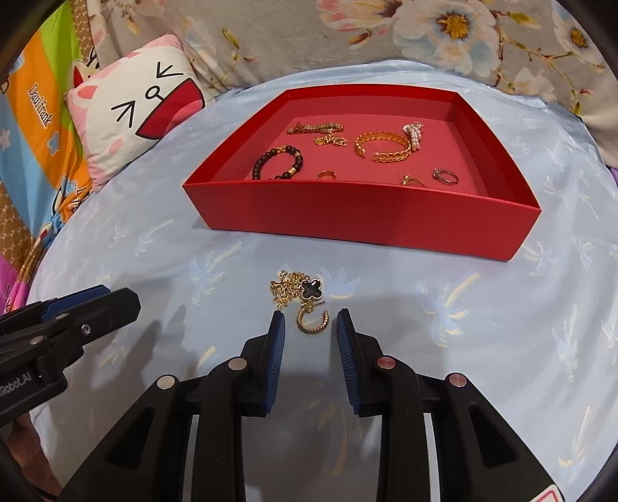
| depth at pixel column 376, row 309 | 12.9 centimeters |
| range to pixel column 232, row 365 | 7.6 centimeters |
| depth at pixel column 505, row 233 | 10.8 centimeters |
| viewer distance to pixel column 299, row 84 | 39.1 centimeters |
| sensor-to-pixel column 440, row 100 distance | 23.2 centimeters |
